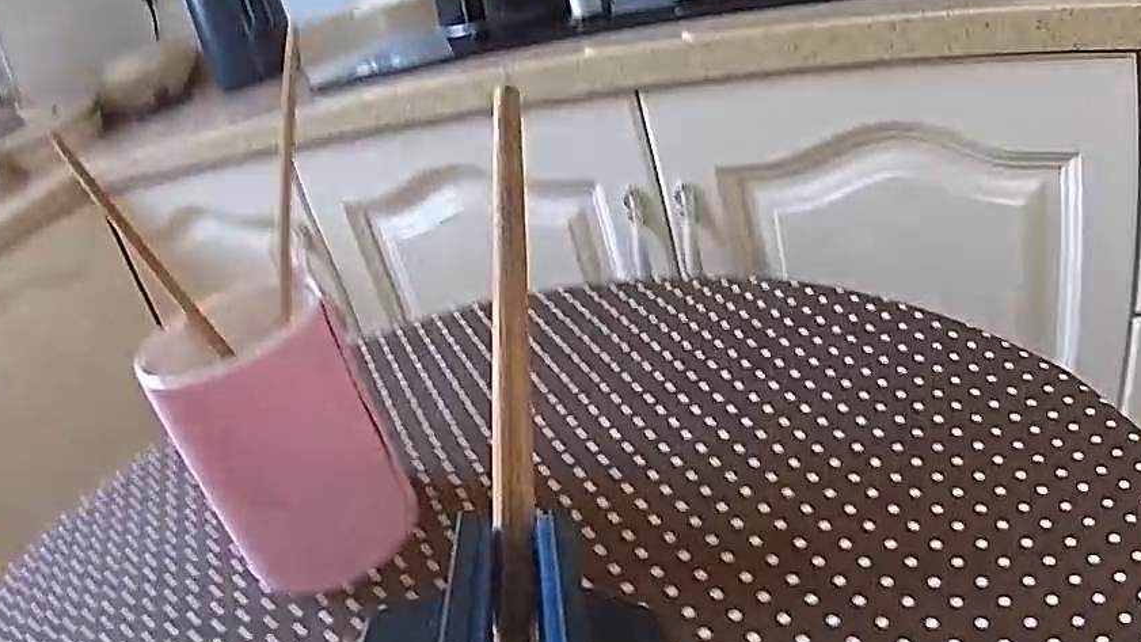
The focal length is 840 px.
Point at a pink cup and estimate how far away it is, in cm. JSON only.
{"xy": [277, 428], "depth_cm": 29.5}
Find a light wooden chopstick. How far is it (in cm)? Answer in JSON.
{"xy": [510, 213], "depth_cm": 18.3}
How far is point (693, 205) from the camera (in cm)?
69.5
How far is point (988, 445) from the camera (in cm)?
28.4
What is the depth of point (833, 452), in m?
0.312
